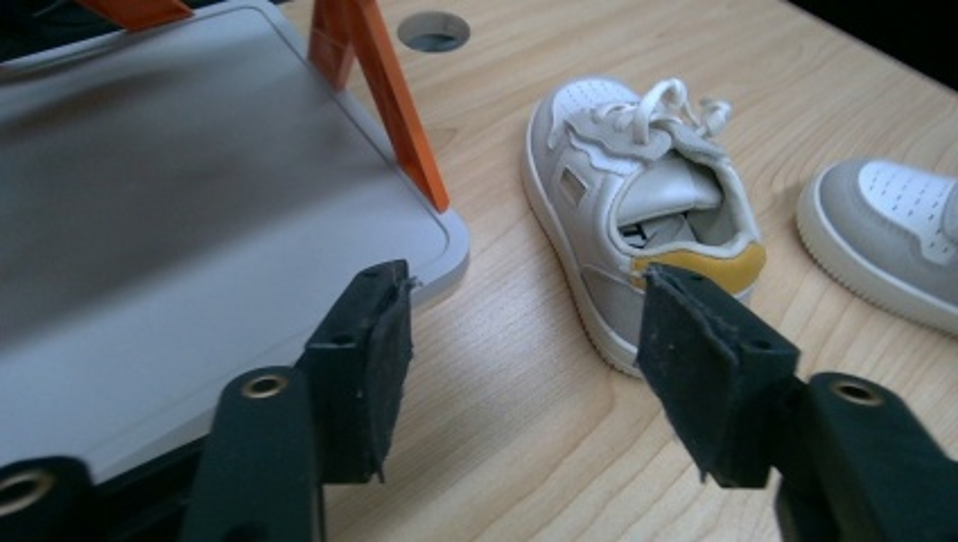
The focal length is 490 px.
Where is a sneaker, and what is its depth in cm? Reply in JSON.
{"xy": [629, 179], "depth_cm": 18.2}
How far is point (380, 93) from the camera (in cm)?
21.8
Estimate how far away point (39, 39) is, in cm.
29.2
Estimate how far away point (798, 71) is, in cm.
32.4
